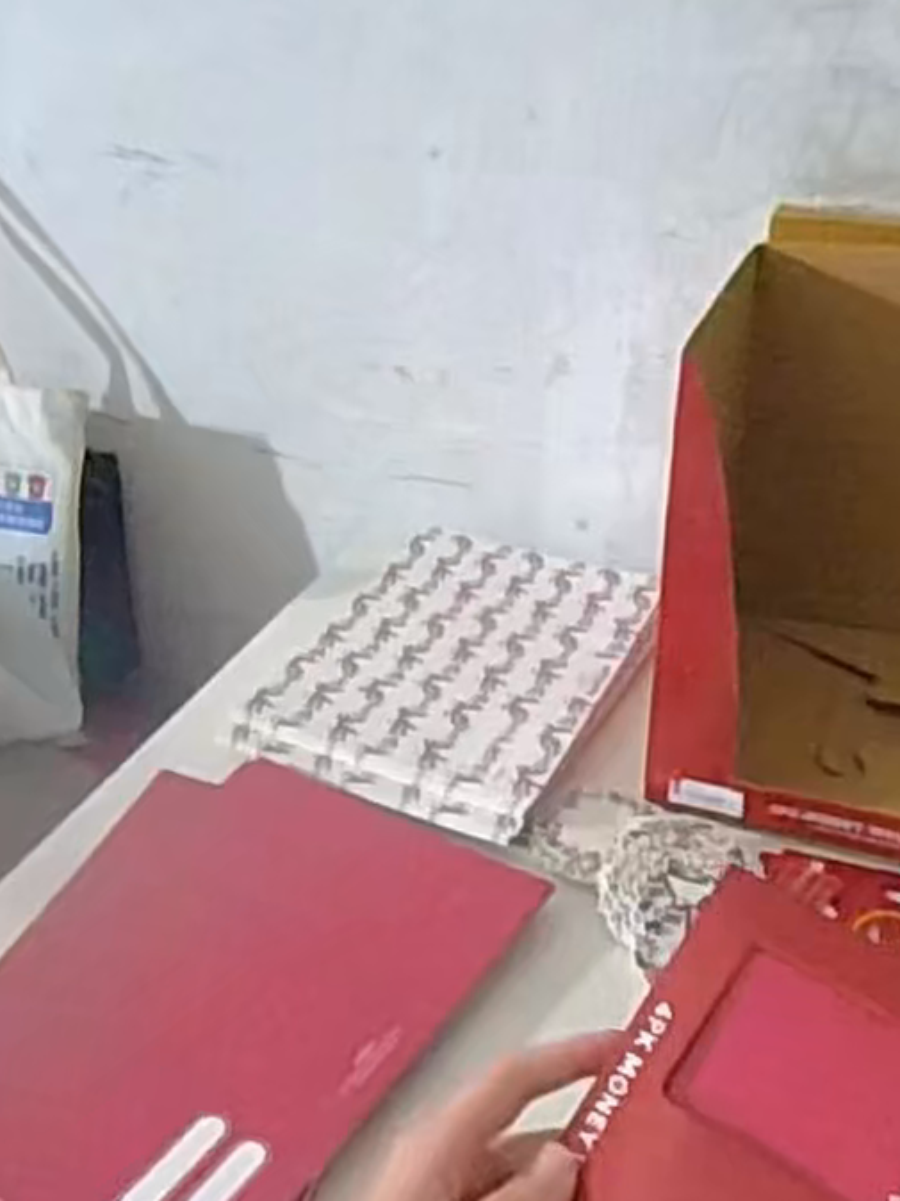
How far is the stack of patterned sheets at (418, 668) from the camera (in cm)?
76.2
